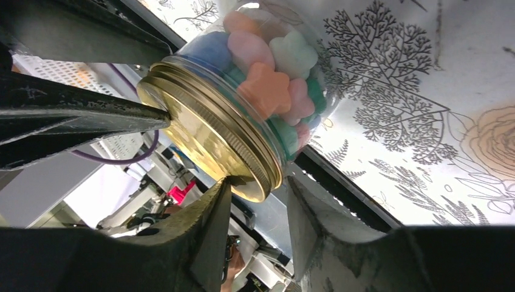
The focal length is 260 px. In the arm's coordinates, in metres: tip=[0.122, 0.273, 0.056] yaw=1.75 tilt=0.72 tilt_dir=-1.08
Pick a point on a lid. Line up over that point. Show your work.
Lid: pixel (211, 131)
Where the gripper would land: (311, 120)
Error right in the image ~ -0.011 m
Error up in the image ~ 0.059 m (measured parallel to the ground, though from here the point appears below the landing spot)
Image right, in the arm's axes = (cos(yaw), sin(yaw)) = (cos(1.75), sin(1.75)) = (-0.178, 0.984)
Image up, in the arm's axes = (-sin(yaw), cos(yaw)) = (-0.984, -0.178)
Move = error right * image right + error up * image up = -0.011 * (-0.178, 0.984) + 0.059 * (-0.984, -0.178) = (-0.056, -0.021) m
New position = tip + move = (0.122, 0.273) + (-0.056, -0.021) = (0.066, 0.252) m
Length of the move = sqrt((-0.056)**2 + (-0.021)**2) = 0.060 m
Lined up to begin with (within 0.02 m)? 0.060 >= 0.02, so no
